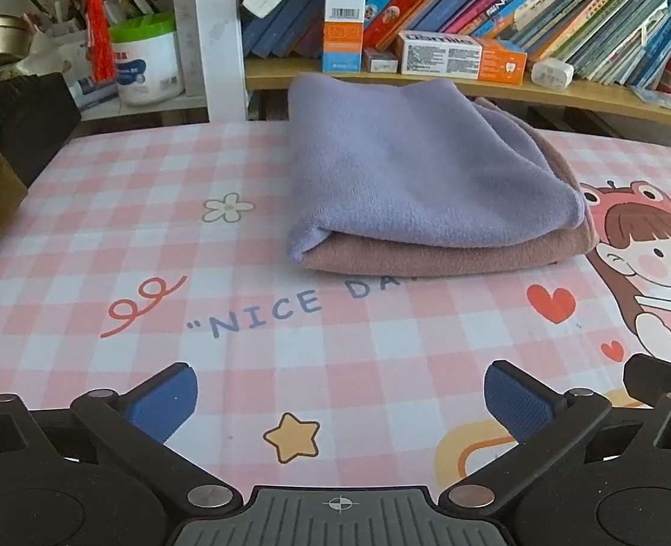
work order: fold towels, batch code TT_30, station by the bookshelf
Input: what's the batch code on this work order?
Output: TT_30
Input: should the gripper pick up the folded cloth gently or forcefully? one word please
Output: gently
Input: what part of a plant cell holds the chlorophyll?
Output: the chloroplasts
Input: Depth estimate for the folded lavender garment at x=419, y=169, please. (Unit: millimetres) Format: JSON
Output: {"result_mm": 280}
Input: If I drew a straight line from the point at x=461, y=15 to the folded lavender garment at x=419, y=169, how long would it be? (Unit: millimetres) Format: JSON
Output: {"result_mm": 297}
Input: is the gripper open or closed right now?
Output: it's open
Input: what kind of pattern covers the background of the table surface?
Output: it has a pink and white checked pattern.
